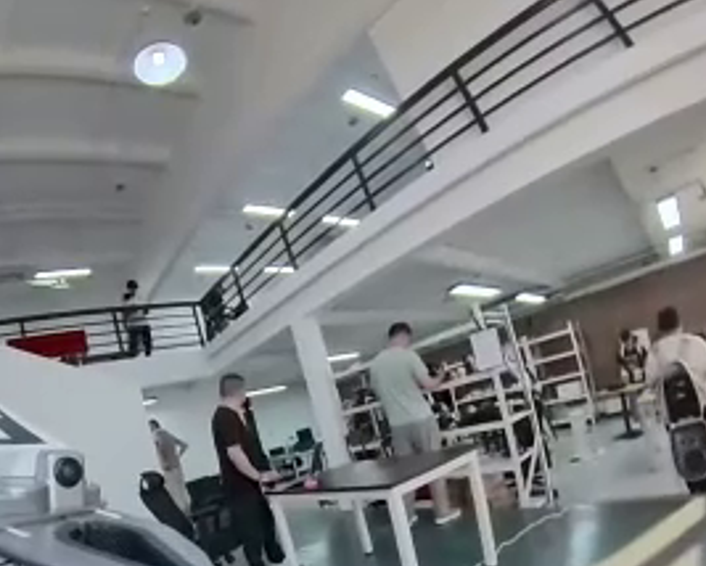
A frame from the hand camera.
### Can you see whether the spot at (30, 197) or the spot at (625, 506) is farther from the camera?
It's the spot at (30, 197).

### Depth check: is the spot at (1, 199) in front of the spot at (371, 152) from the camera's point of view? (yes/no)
No

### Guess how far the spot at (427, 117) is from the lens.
Close to 3.61 m.

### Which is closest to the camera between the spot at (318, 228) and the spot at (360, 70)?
the spot at (318, 228)

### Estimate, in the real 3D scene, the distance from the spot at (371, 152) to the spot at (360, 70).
About 2.03 m, straight-line.

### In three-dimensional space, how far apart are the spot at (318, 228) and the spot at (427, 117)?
It's about 1.79 m.

